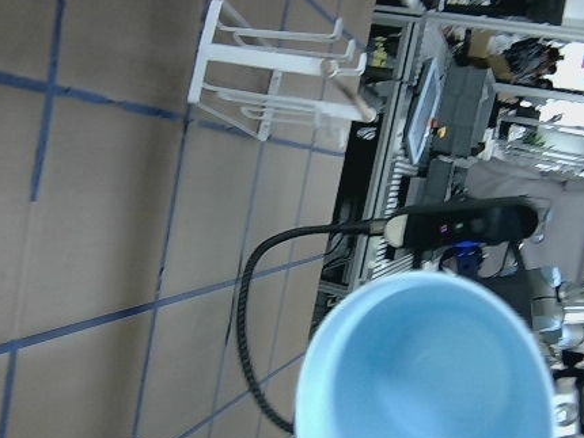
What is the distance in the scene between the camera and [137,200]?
2.415 ft

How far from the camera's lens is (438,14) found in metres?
1.895

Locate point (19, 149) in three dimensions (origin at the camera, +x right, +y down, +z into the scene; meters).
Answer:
(-0.235, -0.060, 0.559)

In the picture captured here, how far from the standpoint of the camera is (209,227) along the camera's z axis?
3.004ft

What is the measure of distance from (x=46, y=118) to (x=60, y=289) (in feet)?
0.573

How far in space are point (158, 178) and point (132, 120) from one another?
9.1 cm

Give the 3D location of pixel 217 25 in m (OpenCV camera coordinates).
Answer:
(-0.093, -0.245, 0.809)

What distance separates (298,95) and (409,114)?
911 millimetres

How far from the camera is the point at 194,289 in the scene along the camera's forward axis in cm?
91.1

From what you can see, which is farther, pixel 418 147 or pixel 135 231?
pixel 418 147

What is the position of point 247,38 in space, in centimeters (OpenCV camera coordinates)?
(-6.1, -25.4, 89.7)

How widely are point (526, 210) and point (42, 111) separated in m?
0.431

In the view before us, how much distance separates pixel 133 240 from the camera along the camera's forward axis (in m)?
0.747

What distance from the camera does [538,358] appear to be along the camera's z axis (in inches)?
7.41

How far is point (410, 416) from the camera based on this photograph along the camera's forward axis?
0.721 ft

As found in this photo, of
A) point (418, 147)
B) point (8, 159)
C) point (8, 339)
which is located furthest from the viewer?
point (418, 147)

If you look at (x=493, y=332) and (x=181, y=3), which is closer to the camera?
(x=493, y=332)

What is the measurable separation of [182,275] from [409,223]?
1.823 ft

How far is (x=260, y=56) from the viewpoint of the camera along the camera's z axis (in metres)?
0.761

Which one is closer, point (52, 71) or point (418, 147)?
point (52, 71)

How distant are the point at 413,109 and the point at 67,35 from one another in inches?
57.40

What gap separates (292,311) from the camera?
1337 mm

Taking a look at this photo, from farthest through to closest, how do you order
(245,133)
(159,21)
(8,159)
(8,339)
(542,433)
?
(245,133) > (159,21) > (8,339) > (8,159) > (542,433)
